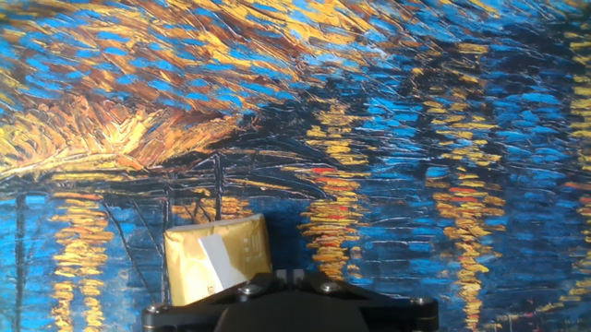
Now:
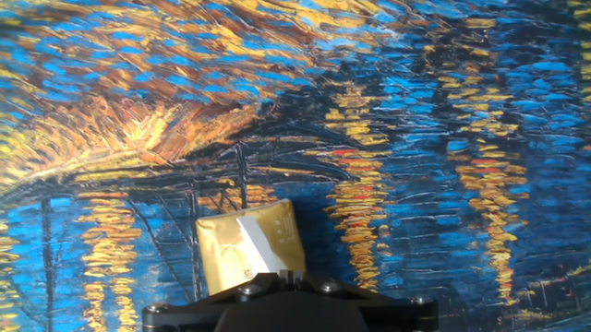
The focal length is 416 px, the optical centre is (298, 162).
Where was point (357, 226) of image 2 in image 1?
[330, 246]
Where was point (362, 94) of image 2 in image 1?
[345, 113]
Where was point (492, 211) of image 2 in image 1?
[466, 241]
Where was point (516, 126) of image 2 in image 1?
[499, 157]
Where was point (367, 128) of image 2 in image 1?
[348, 148]
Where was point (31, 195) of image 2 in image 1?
[7, 190]
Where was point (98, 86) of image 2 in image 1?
[80, 85]
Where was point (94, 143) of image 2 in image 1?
[73, 143]
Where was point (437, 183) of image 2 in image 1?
[413, 208]
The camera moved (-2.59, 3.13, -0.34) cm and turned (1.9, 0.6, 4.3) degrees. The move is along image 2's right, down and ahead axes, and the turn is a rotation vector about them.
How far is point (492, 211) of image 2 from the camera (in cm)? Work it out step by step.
Match in image 1: (466, 241)
Lens distortion: small
Without the rotation = (466, 241) rotated by (-1.9, -0.6, -4.3) degrees = (468, 242)
Parallax in y = 242 - 211 = 31 px
Pixels from centre = 242 - 162 = 80 px
Depth = (focal length · move down - pixels from centre · move ahead) / parallax = (416 · 3.13 - 80 · (-0.34)) / 31 = (1302.08 - (-27.2)) / 31 = 1329.28 / 31 = 42.9 cm
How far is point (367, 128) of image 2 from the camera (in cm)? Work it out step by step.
Match in image 1: (348, 148)
Lens distortion: small
Without the rotation = (348, 148) rotated by (-1.9, -0.6, -4.3) degrees = (343, 158)
Parallax in y = 158 - 128 = 30 px
Pixels from centre = 158 - 162 = -4 px
Depth = (focal length · move down - pixels from centre · move ahead) / parallax = (416 · 3.13 - (-4) · (-0.34)) / 30 = (1302.08 - 1.36) / 30 = 1300.72 / 30 = 43.4 cm
